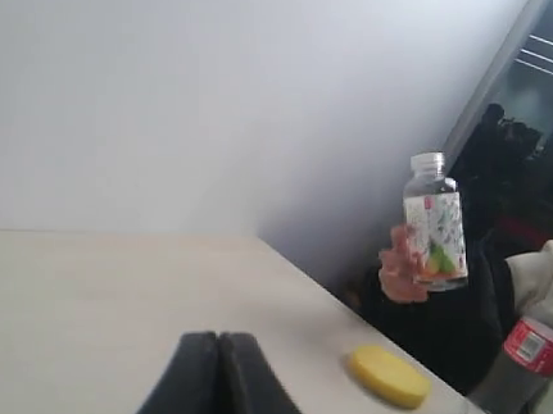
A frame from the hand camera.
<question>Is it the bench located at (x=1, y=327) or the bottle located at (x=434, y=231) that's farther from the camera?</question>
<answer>That would be the bottle.</answer>
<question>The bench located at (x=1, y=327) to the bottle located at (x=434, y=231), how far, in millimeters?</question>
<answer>Close to 490 mm.</answer>
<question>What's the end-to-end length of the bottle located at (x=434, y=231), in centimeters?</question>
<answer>around 16.8 cm</answer>
